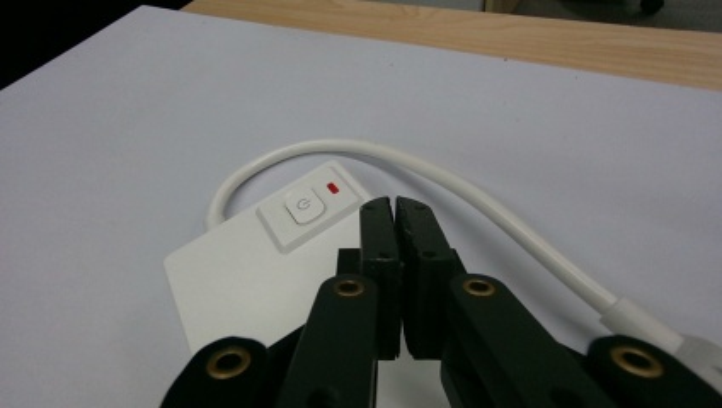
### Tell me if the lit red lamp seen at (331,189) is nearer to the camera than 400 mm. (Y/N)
Y.

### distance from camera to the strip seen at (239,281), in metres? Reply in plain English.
Looking through the camera, the strip seen at (239,281) is about 0.136 m away.

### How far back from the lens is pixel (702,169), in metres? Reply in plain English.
The depth of pixel (702,169) is 0.160 m.

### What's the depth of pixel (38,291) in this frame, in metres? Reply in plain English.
The distance between the lens and pixel (38,291) is 0.182 m.

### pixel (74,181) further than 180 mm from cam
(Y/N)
Y.

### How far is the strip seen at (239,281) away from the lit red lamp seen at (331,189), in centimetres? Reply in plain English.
Measured in 3D, the distance from the strip seen at (239,281) to the lit red lamp seen at (331,189) is 5.1 cm.

